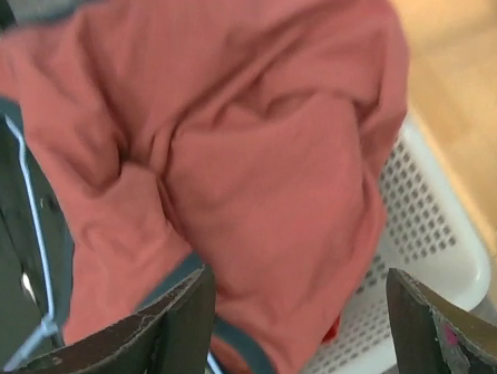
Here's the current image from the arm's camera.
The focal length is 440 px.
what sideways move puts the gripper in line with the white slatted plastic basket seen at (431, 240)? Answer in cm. Right 11.8 centimetres.
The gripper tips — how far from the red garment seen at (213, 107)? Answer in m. 0.222 metres.
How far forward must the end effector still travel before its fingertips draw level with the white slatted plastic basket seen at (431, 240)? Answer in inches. 6.4 inches.
